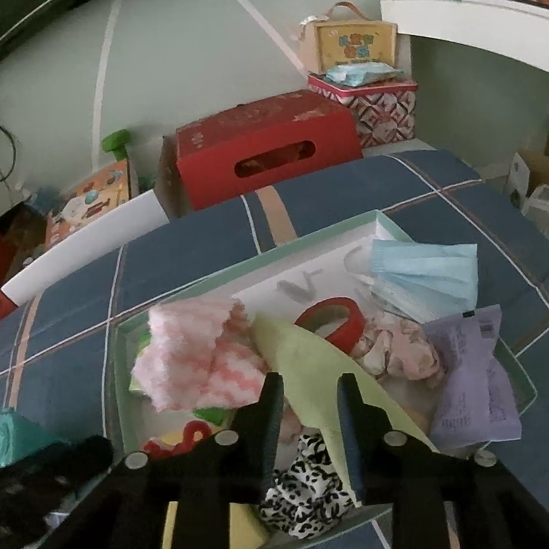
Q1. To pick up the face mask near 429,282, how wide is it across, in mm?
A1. Roughly 62 mm.

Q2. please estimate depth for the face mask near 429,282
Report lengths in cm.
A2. Its depth is about 21.7 cm.

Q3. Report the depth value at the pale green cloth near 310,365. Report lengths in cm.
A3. 19.3 cm, roughly.

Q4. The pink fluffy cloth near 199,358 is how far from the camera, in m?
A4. The camera is 0.183 m from the pink fluffy cloth near 199,358.

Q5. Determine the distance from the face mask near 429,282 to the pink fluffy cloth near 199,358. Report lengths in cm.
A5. 17.5 cm or so.

